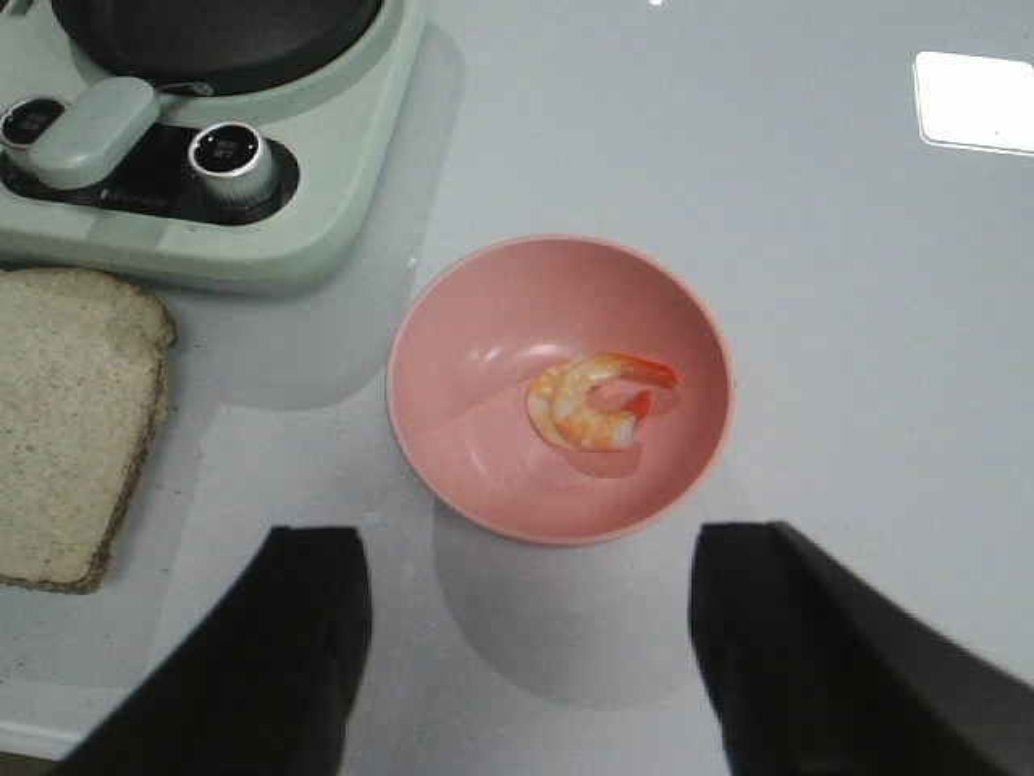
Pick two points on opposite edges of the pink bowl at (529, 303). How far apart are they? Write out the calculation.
Real size ≈ 13.3 cm
Opposite edges: (386, 390), (731, 390)
Size in pixels = 731 − 386 = 345 px
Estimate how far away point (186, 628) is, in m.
0.32
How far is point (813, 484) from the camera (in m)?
0.35
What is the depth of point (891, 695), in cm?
7.5
